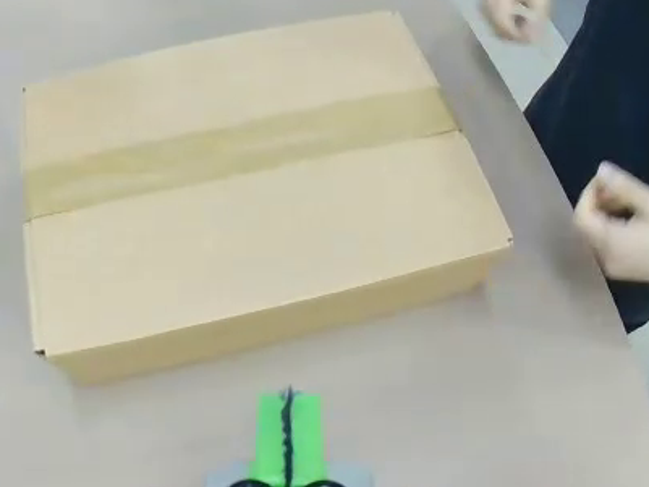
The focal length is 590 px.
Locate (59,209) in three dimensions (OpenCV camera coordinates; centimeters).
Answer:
(-19.5, -2.7, 39.5)

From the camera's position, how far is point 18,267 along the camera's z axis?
1.572 ft

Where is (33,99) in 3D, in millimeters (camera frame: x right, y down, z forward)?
(-246, -126, 440)

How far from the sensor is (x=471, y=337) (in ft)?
1.637

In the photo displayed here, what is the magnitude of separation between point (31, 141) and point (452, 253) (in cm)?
33.9

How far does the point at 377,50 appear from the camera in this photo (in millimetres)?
491

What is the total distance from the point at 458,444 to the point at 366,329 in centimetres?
12.7

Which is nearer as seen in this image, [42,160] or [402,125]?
[42,160]

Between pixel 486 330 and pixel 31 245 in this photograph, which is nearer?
pixel 31 245

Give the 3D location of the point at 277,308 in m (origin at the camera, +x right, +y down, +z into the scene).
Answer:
(-0.031, 0.044, 0.388)

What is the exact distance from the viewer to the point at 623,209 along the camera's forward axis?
441 mm

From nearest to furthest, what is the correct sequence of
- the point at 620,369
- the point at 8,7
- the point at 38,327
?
the point at 38,327 → the point at 620,369 → the point at 8,7

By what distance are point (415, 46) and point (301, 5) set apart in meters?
0.216

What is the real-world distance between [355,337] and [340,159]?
15.3 cm

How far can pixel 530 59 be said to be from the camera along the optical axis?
1.843 metres

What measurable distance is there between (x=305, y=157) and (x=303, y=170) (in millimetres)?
12

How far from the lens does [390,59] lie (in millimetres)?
488

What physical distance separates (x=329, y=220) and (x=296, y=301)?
66 millimetres

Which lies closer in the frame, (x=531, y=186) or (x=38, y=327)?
(x=38, y=327)

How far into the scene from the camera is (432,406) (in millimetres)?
469

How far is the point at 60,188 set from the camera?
0.403 metres

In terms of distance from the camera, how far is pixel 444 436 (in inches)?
18.07

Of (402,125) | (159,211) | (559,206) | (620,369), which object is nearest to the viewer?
(159,211)
